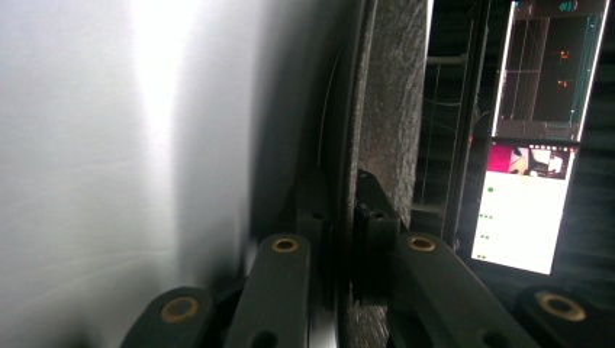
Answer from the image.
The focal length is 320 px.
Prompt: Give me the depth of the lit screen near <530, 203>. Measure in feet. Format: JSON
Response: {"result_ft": 4.7}

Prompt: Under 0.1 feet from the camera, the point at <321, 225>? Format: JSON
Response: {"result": false}

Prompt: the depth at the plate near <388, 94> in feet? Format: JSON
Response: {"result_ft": 0.7}

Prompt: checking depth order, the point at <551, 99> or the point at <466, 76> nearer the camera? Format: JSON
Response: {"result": "point at <466, 76>"}

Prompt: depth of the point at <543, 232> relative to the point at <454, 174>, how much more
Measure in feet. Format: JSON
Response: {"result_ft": 0.8}

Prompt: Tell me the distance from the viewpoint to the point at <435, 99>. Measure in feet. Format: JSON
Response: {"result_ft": 5.3}

